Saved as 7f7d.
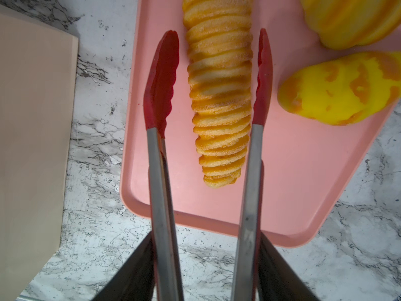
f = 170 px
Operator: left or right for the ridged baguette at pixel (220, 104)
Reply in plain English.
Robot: From what I can see, right.
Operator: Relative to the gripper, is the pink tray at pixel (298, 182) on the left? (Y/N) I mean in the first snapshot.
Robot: N.
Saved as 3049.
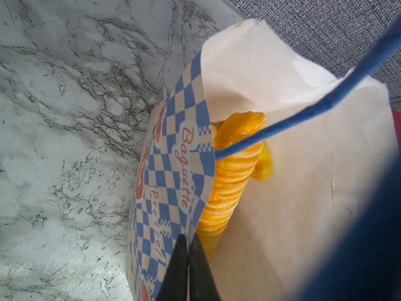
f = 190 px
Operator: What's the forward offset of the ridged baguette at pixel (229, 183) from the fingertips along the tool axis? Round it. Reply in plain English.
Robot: 0.08 metres forward.
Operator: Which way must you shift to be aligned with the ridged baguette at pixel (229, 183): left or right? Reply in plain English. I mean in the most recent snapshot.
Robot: Right, no doubt.
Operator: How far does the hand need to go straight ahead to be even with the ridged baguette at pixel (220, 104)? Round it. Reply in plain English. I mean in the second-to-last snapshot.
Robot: I'd say 0.08 metres.
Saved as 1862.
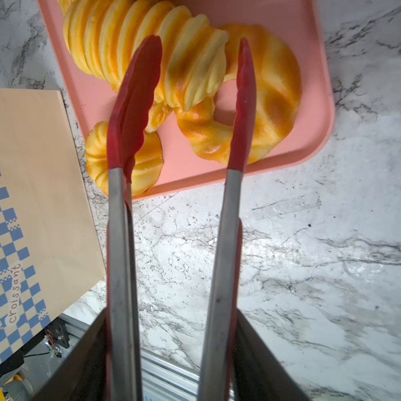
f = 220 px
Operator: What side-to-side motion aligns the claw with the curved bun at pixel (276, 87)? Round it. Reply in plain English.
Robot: Around 0.08 metres right.
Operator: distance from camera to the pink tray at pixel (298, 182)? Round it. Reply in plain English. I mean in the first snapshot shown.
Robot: Close to 0.22 metres.
